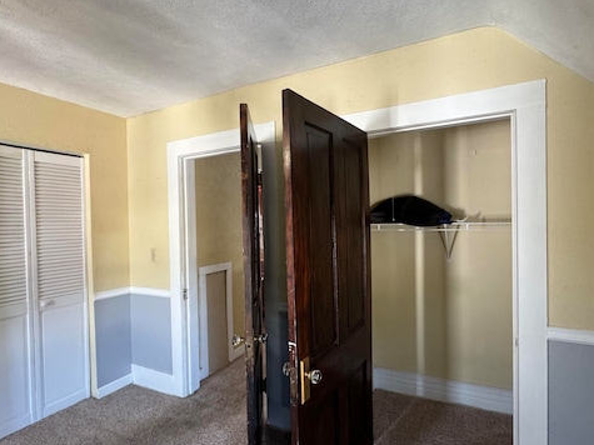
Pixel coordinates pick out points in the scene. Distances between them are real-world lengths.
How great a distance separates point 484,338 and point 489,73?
1.93m

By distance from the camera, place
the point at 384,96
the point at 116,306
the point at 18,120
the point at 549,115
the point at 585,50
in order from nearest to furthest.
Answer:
1. the point at 585,50
2. the point at 549,115
3. the point at 384,96
4. the point at 18,120
5. the point at 116,306

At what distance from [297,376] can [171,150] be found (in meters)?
2.24

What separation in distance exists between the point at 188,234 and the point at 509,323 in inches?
104

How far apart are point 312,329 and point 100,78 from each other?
214cm

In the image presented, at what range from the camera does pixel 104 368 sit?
300 cm

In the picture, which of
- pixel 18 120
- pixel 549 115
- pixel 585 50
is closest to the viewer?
pixel 585 50

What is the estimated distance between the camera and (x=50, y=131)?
271cm

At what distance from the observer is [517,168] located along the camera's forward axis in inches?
64.3

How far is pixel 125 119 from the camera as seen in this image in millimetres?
3227

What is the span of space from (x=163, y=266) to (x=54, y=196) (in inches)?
38.2

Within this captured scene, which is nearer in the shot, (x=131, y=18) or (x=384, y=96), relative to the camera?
(x=131, y=18)

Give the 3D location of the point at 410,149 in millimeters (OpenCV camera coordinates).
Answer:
(963, -612, 2828)

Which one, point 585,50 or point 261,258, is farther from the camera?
point 261,258

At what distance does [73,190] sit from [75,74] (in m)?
1.02

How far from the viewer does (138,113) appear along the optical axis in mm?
3093

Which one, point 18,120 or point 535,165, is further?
point 18,120

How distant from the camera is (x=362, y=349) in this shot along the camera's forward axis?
1.92 meters

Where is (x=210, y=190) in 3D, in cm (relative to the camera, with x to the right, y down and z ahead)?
(-82, -30, 335)

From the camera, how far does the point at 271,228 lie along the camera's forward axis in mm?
2355

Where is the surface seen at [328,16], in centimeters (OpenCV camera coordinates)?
(15, -97, 162)

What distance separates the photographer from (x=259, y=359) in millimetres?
1849

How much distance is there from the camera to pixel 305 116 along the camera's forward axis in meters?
1.43
